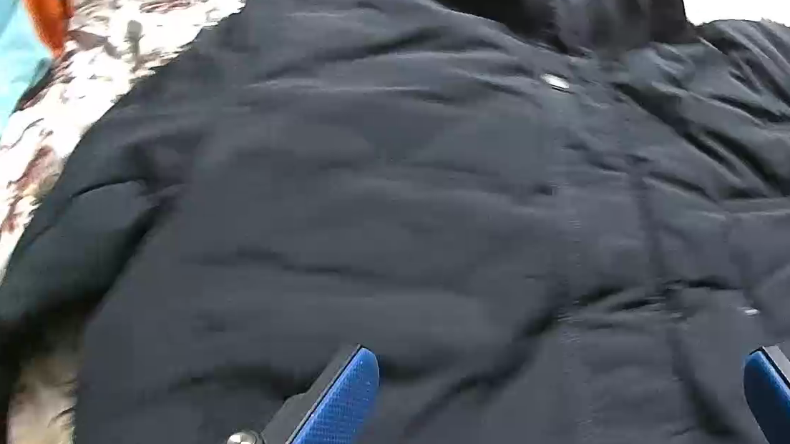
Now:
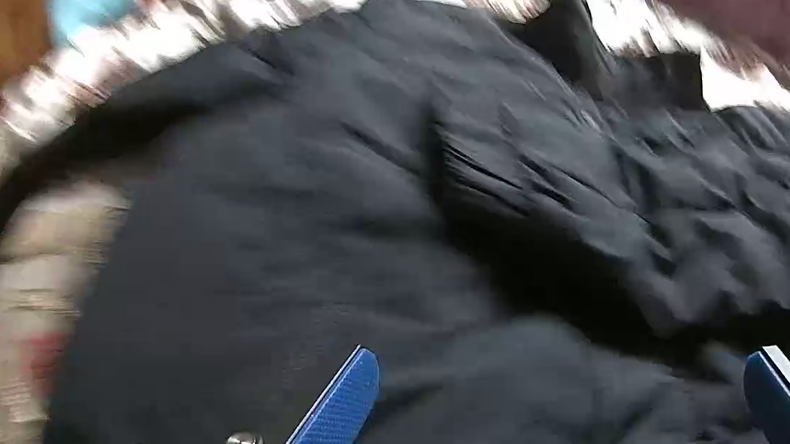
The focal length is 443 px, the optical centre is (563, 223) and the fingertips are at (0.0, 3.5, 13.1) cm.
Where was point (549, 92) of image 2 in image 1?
[499, 65]
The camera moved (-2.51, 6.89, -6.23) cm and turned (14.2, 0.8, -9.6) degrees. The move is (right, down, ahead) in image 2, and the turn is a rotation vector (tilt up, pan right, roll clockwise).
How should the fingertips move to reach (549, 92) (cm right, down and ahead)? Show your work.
Match in image 1: (499, 65)
Lens distortion: small
Corrected for the turn = (499, 65) rotated by (-14.2, -0.8, 9.6) degrees = (513, 172)
Parallax in y = 172 - 92 = 80 px
Pixels from centre = 172 - 223 = -51 px
Depth = (focal length * move down - pixels from centre * move ahead) / parallax = (443 * 6.89 - (-51) * (-6.23)) / 80 = (3052.27 - 317.73) / 80 = 2734.54 / 80 = 34.2 cm
Right of the camera ~ -1.1 cm
Down from the camera ~ -10.5 cm
Offset = (right, down, depth) - fingertips = (-1.1, -10.5, 34.2) - (0.0, 3.5, 13.1) = (-1.1, -14.0, 21.1) cm
Would closing now pinch that exact spot? no
